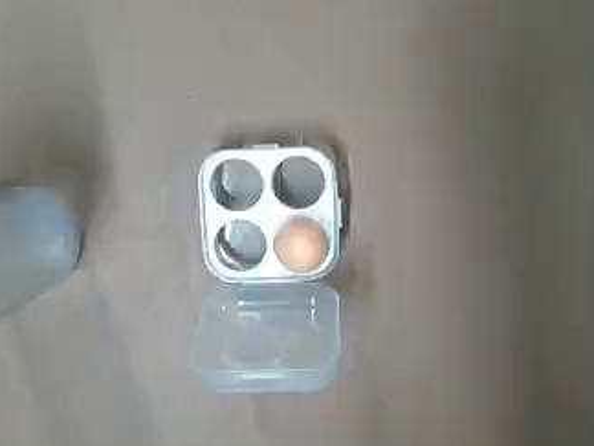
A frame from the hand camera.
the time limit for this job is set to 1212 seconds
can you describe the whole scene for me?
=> a small white holder with four round slots sits open on a plain brownish surface, with its see-through lid folded down toward the bottom of the picture. the bottom right slot holds a brown egg and the other three are empty. a rounded grey object pokes in from the left edge.
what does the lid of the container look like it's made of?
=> it looks like clear plastic.
How far is the egg box @ (270, 211) from where the picture was taken, in centimeters? Leave out the unit.
=> 54.6
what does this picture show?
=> it shows an open four-slot egg box with one brown egg in it, seen from above on a brownish surface.
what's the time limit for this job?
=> 1212 seconds
What is the true 3D distance from the point at (360, 215) to the egg box @ (270, 211), in centimeters? Leave out the unit.
=> 7.5
